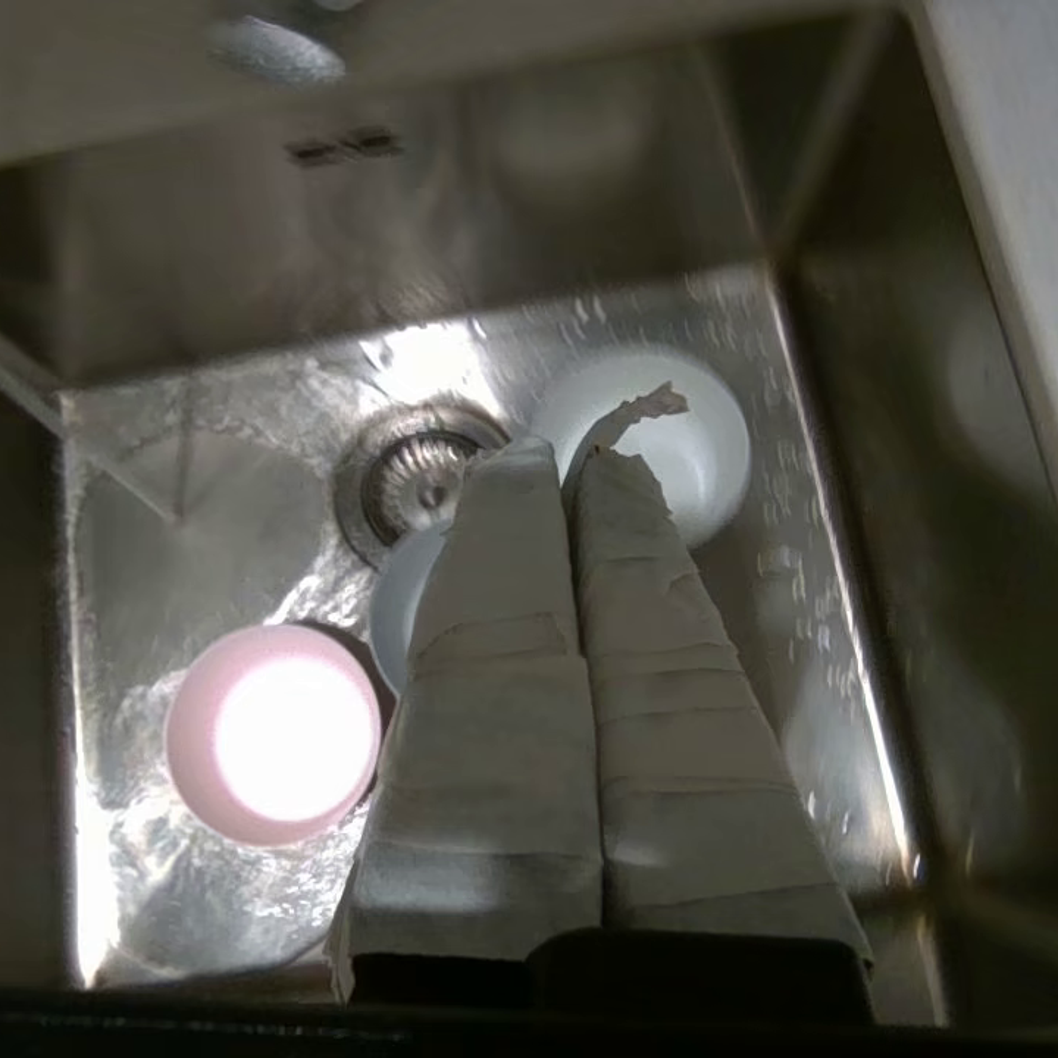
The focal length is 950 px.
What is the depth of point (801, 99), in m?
0.44
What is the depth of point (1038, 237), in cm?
35.6
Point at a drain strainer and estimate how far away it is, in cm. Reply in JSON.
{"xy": [410, 472], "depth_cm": 59.3}
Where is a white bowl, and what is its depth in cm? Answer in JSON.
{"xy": [684, 432], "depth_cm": 54.1}
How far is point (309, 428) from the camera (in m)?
0.61
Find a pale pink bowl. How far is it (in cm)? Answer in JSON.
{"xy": [275, 736], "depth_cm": 55.7}
